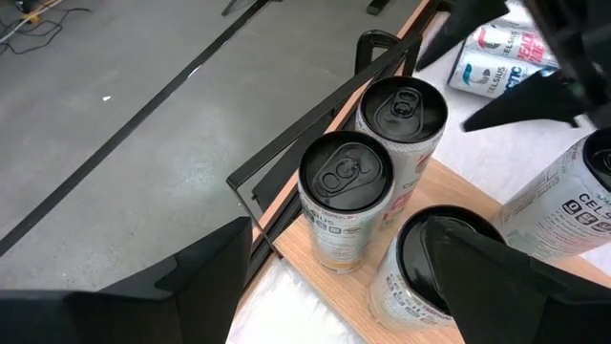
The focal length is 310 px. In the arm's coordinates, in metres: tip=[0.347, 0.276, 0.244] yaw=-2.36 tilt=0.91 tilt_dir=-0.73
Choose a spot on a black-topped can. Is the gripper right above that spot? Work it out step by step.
Black-topped can: at (408, 306)
Going straight down, the gripper lands at: (337, 311)
Error right in the picture ≈ 0.036 m
Error up in the picture ≈ -0.015 m
Picture right, in the arm's axes = (cos(yaw), sin(yaw)) = (cos(-2.36), sin(-2.36)) = (-0.710, -0.704)
Picture up, in the arm's axes = (-sin(yaw), cos(yaw)) = (0.704, -0.710)
Move = error right · picture right + error up · picture up = 0.036 · (-0.710, -0.704) + (-0.015) · (0.704, -0.710) = (-0.036, -0.015) m
Goal = tip + move = (0.347, 0.276) + (-0.036, -0.015) = (0.311, 0.261) m
Distance to move = √((-0.036)² + (-0.015)²) = 0.039 m
Lined up (within 0.02 m)? 0.039 ≥ 0.02, so no
